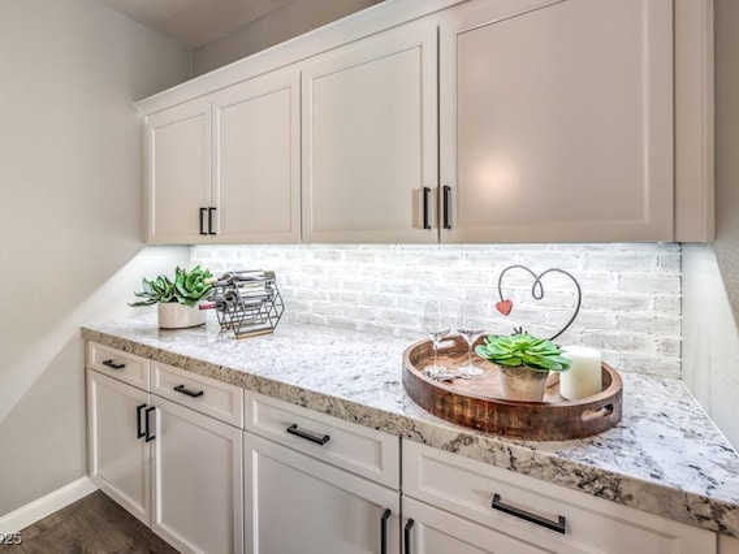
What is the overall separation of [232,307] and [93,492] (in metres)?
1.36

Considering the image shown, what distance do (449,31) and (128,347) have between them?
185cm

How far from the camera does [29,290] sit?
5.92 feet

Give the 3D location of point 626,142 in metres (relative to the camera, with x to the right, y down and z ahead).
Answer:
(0.69, -0.36, 1.02)

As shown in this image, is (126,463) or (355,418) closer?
(355,418)

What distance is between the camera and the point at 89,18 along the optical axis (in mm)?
2008

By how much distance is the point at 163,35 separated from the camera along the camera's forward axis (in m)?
2.37

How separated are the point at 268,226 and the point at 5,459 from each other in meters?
1.66

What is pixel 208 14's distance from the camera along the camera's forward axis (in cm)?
217

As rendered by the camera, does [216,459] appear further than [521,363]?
Yes

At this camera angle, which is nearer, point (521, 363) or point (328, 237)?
point (521, 363)

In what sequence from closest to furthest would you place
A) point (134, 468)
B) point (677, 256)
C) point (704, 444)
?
point (704, 444) → point (677, 256) → point (134, 468)

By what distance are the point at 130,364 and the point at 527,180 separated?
1.82 m

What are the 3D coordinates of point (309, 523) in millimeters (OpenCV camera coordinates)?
(-186, 755, 1149)

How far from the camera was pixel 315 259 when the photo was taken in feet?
6.64

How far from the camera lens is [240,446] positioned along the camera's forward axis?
1.30 m

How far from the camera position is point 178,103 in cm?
205

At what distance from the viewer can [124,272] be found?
7.19 feet

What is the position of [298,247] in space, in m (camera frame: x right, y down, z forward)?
(-0.39, -0.16, 2.08)

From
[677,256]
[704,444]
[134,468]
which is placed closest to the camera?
[704,444]

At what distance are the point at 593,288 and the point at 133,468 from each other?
210cm

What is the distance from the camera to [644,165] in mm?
999

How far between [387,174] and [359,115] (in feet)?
0.89
